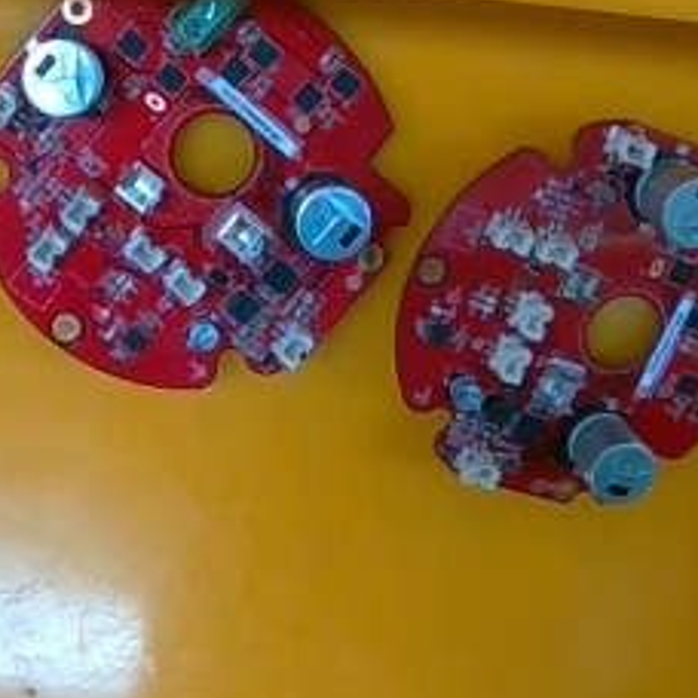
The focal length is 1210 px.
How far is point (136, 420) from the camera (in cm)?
28.8
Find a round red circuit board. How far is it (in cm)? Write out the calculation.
Location: (90, 221)
Endpoints: (28, 43), (341, 317)
Size in the image = sqrt((341 - 28)^2 + (317 - 43)^2) = 416 px
Actual size: about 9.1 cm
Depth = focal length * actual size / size in the image = 1210 * 9.1 / 416 = 26.5 cm
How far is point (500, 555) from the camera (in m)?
0.300
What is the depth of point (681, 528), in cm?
30.0
